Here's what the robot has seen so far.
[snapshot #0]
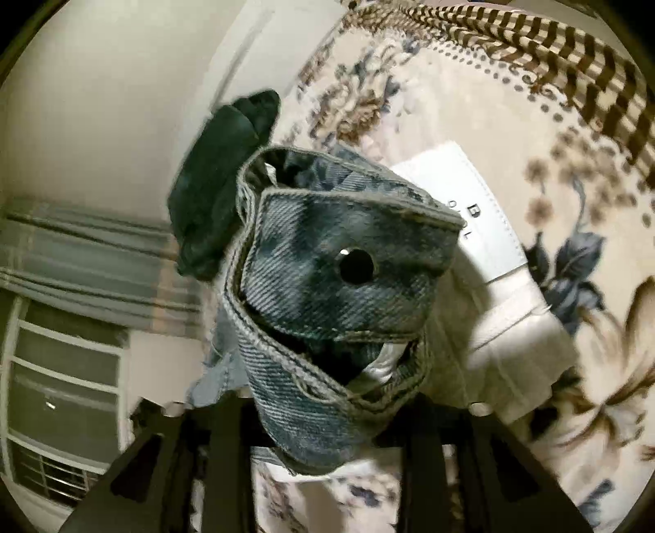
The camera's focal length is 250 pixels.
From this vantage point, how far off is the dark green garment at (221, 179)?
96.8 cm.

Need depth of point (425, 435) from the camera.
5.9 cm.

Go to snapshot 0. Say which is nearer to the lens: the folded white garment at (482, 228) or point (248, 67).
The folded white garment at (482, 228).

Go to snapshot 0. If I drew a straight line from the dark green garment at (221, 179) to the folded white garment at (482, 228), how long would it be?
103.6 cm.

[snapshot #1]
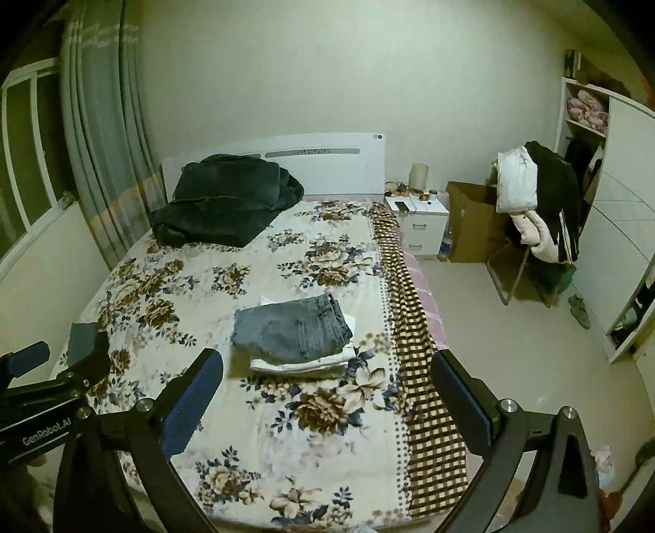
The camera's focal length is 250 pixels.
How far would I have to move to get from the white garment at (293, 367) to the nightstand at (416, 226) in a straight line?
155.9 cm.

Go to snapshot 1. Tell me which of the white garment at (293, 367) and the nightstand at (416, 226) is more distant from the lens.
The nightstand.

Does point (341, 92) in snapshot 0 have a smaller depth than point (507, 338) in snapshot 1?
Yes.

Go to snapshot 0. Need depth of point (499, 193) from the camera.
18.6 cm.

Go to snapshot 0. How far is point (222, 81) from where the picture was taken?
101.0 cm.

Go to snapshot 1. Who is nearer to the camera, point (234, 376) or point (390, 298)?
Point (234, 376).

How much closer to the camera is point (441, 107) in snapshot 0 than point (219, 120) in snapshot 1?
140.2 cm.

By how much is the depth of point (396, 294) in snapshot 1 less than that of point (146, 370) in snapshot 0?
26.8 cm.

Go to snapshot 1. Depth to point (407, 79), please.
143.1 cm.

